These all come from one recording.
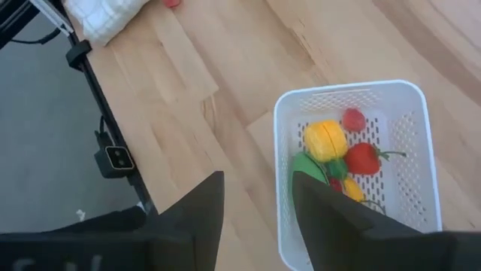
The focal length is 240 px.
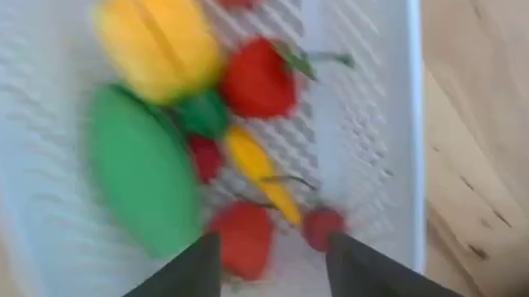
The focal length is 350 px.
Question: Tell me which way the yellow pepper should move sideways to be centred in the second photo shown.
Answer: right

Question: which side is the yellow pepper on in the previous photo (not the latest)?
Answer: right

